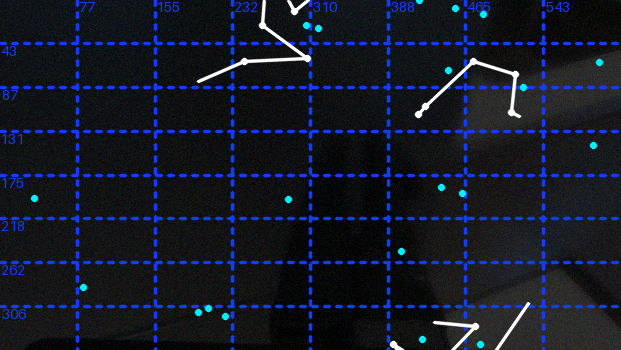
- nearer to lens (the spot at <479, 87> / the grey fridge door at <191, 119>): grey fridge door at <191, 119>
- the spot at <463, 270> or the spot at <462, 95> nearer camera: spot at <462, 95>
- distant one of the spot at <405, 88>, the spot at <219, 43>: spot at <405, 88>
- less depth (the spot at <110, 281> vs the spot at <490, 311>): spot at <110, 281>
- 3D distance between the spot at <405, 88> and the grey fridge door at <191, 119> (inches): 6
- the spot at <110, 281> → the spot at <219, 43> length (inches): 10
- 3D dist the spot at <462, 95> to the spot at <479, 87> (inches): 13
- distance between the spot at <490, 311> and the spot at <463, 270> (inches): 15
